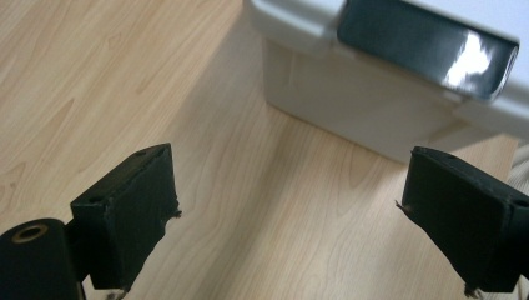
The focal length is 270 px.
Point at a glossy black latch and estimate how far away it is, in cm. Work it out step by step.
Position in the image: (431, 43)
Edges: (341, 14), (508, 74)
Size in pixels = sqrt((508 - 341)^2 + (74 - 14)^2) = 177 px
Actual size ≈ 6.8 cm
Depth = focal length * actual size / size in pixels = 270 * 6.8 / 177 = 10.4 cm
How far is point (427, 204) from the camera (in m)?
0.09
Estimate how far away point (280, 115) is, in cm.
26.2
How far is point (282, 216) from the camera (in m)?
0.24
